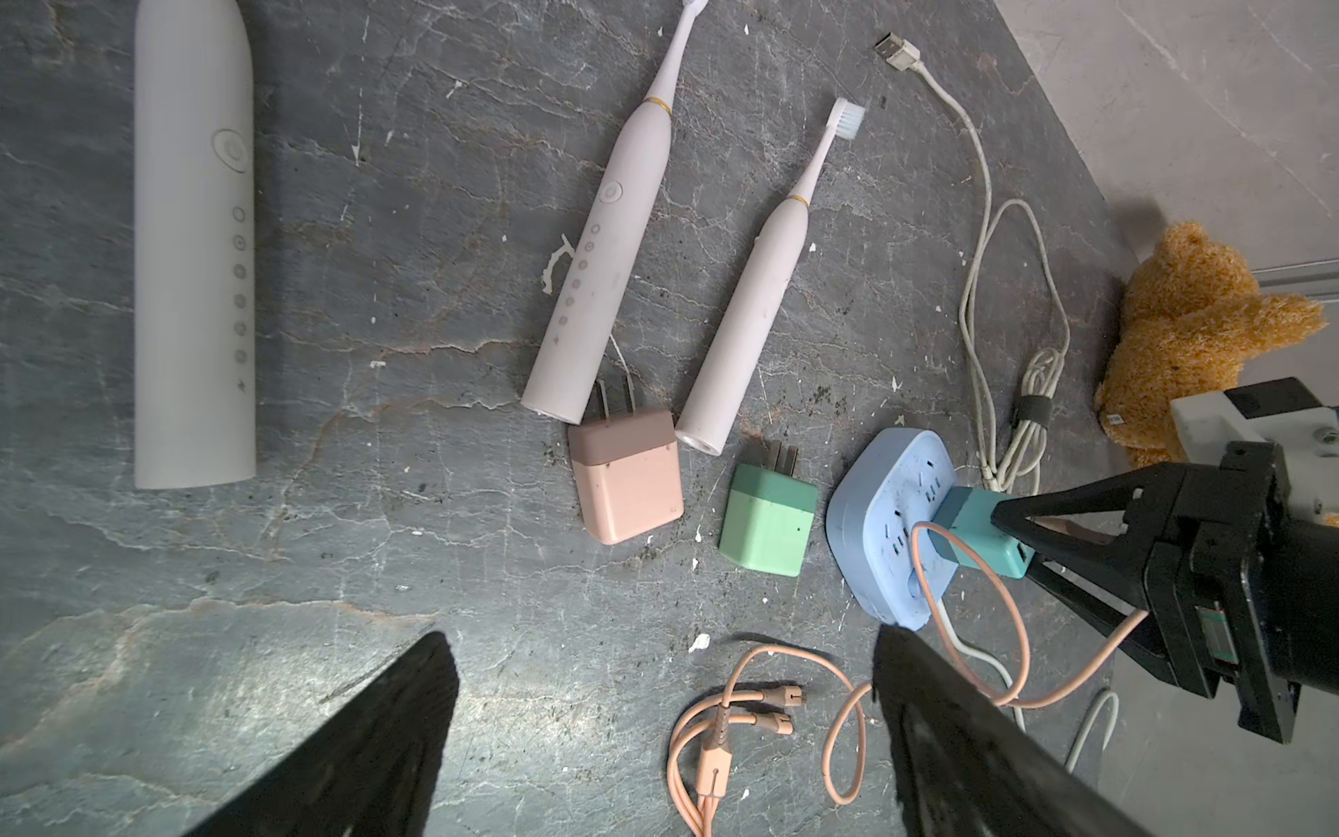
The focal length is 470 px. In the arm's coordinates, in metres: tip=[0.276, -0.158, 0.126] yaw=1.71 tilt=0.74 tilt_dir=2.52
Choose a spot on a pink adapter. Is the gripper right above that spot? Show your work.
Pink adapter: pixel (625, 473)
Going straight down, the gripper lands at: (520, 543)
Error right in the image ≈ 0.034 m
Error up in the image ≈ 0.028 m
Image right, in the arm's axes = (cos(yaw), sin(yaw)) = (cos(1.71), sin(1.71)) = (-0.139, 0.990)
Image up, in the arm's axes = (-sin(yaw), cos(yaw)) = (-0.990, -0.139)
Move = error right × image right + error up × image up = 0.034 × (-0.139, 0.990) + 0.028 × (-0.990, -0.139) = (-0.032, 0.030) m
Target = tip + move = (0.276, -0.158) + (-0.032, 0.030) = (0.244, -0.128) m
Distance to move = √((-0.032)² + 0.030²) = 0.044 m
Lined up (within 0.02 m)? 0.044 ≥ 0.02, so no
